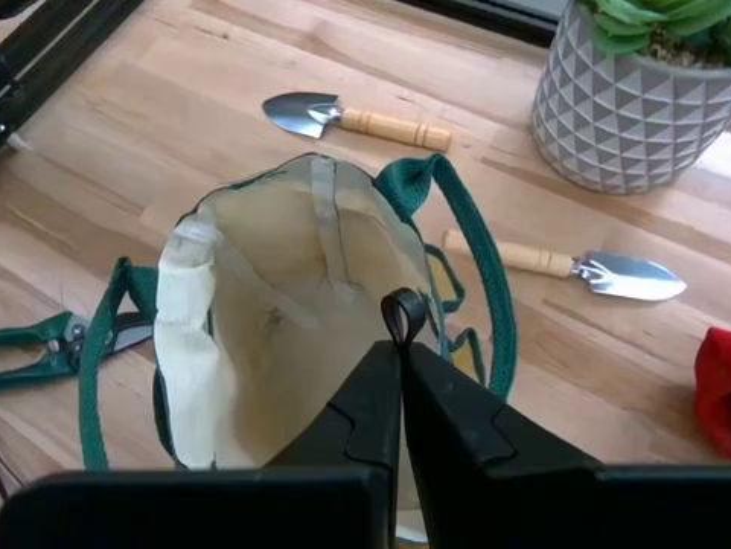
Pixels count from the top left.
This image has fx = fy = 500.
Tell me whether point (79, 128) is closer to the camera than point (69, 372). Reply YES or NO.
NO
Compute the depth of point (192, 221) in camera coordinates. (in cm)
25.6 centimetres
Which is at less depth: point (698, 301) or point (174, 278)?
point (174, 278)
